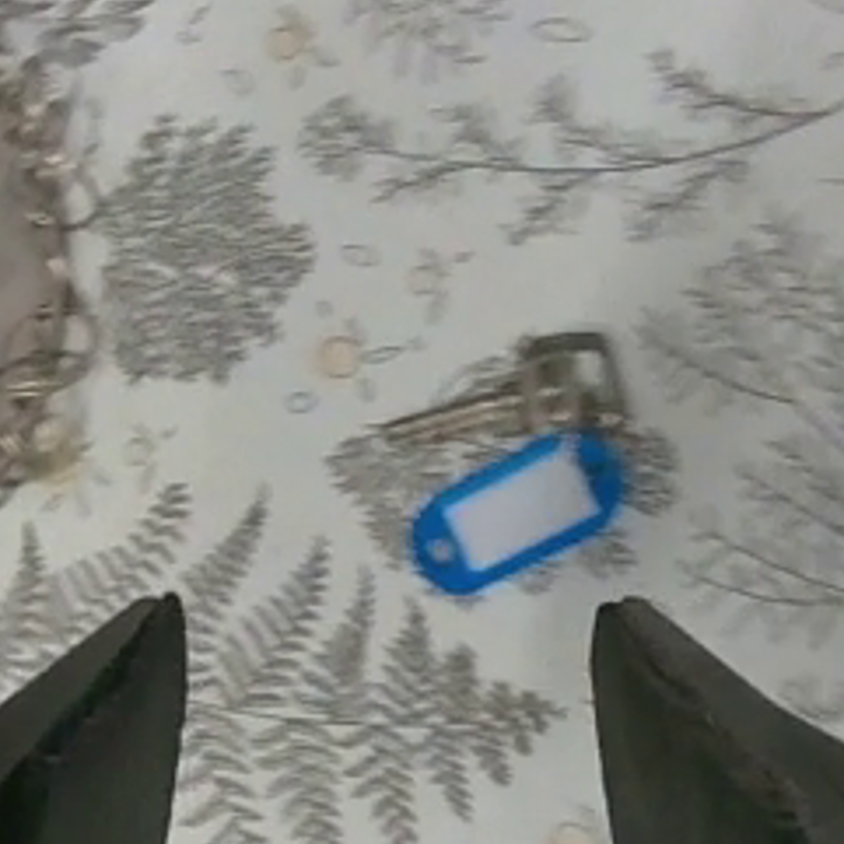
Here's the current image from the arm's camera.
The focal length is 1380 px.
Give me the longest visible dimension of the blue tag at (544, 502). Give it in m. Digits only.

0.05

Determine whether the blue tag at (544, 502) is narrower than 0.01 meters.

No

